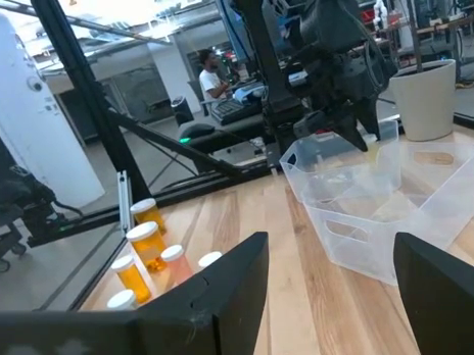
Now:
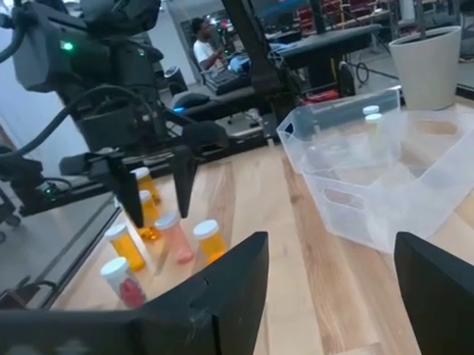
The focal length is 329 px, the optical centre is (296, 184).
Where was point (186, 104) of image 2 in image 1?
[192, 134]
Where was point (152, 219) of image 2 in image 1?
[158, 250]
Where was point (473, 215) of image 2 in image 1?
[473, 245]
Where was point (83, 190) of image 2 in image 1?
[90, 220]
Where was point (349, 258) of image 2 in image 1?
[352, 289]
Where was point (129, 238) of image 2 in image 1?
[135, 270]
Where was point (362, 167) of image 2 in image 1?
[363, 196]
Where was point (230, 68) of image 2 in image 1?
[235, 98]
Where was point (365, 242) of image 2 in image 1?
[367, 272]
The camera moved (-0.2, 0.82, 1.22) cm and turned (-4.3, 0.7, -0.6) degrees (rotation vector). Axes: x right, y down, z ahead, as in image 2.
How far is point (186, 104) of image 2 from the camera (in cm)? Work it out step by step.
Same point in image 1: (192, 134)
Lens distortion: small
Corrected for the turn = (192, 134) rotated by (4.3, -0.7, 0.6) degrees = (187, 107)
Disparity in y = 107 - 104 = 3 px, too small to triangulate
Estimated depth ≈ 111.3 cm
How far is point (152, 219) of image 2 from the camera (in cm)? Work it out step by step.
Same point in image 1: (158, 250)
Lens distortion: small
Corrected for the turn = (158, 250) rotated by (4.3, -0.7, 0.6) degrees = (154, 223)
Disparity in y = 223 - 219 = 4 px, too small to triangulate
Estimated depth ≈ 49.8 cm
